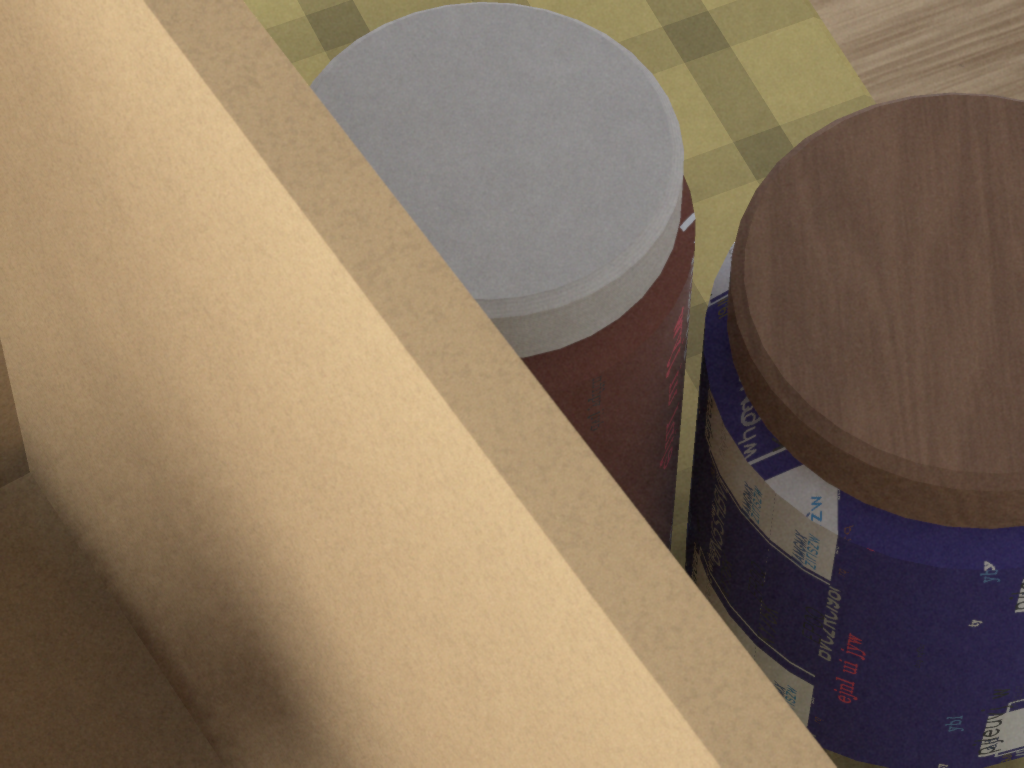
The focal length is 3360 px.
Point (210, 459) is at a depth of 48.6 centimetres.
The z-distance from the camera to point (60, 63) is 45.4 centimetres.
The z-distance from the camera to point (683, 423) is 63.1 centimetres.
